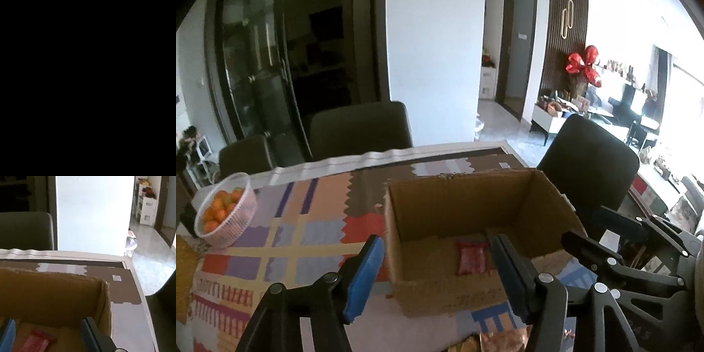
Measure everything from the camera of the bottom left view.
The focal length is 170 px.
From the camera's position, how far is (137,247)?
2.460 metres

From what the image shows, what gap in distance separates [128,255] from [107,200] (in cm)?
88.7

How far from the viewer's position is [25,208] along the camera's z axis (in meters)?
1.557

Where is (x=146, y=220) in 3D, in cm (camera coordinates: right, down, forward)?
(129.5, -93.8, 336.9)

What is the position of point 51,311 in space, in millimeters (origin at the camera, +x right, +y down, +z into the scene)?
(-68, 91, 302)

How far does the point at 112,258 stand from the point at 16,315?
1.355ft

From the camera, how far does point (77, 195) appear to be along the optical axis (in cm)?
121.9

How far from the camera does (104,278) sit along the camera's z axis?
51.2cm

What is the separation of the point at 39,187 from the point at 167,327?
4.704 feet

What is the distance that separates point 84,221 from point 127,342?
113.9 centimetres

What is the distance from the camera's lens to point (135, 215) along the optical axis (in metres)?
3.802

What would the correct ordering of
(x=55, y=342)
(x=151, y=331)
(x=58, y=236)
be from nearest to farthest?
1. (x=55, y=342)
2. (x=151, y=331)
3. (x=58, y=236)

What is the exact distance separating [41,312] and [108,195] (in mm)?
1144

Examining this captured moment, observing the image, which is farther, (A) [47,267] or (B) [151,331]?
(A) [47,267]

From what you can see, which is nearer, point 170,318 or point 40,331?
point 40,331

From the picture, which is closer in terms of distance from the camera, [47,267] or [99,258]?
[47,267]

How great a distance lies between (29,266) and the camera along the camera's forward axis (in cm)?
52.8

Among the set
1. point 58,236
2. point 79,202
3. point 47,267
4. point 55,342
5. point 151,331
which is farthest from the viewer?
point 58,236

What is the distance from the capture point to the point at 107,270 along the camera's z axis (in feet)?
1.819

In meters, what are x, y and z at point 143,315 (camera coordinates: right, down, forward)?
(0.149, 0.128, 0.399)

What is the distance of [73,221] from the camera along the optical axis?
133.4cm

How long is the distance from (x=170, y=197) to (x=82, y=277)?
3426 mm

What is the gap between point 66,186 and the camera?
3.868 feet
